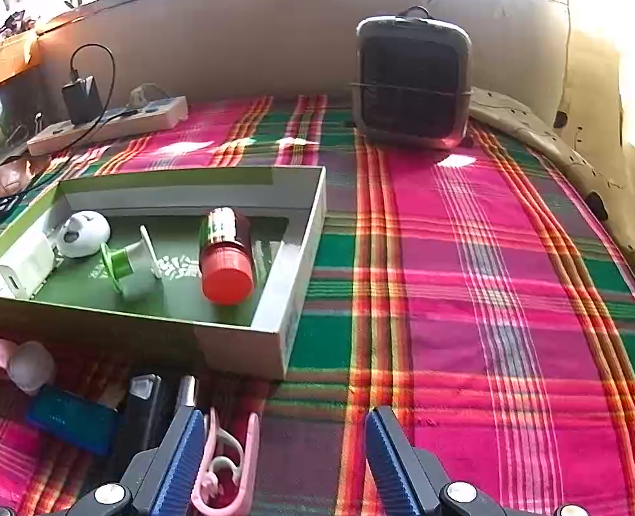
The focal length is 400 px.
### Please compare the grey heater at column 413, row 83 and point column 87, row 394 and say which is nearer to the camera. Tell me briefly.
Point column 87, row 394 is closer.

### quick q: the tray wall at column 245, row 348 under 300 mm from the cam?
Yes

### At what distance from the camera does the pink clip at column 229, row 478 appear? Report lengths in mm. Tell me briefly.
I'd say 137 mm.

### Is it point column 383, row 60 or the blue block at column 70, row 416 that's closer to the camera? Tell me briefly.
The blue block at column 70, row 416 is nearer.

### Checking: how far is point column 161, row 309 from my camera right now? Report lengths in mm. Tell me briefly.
Estimated at 218 mm.

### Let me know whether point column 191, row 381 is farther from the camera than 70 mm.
Yes

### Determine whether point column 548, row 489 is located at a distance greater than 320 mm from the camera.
No

